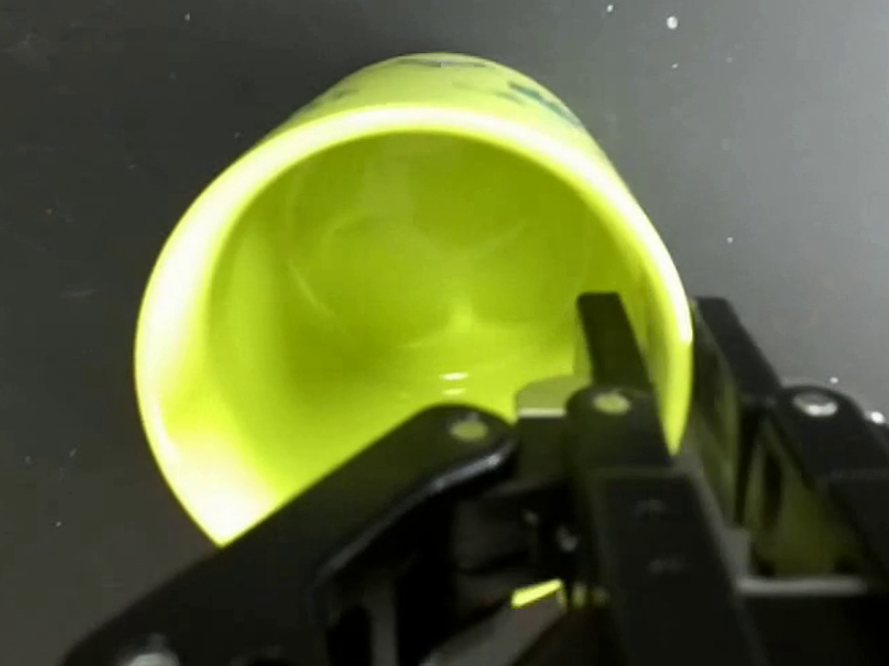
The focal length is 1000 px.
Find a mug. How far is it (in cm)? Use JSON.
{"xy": [406, 236], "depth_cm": 23.2}
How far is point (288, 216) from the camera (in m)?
0.222
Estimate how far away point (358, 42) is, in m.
0.232
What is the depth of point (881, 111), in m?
0.236
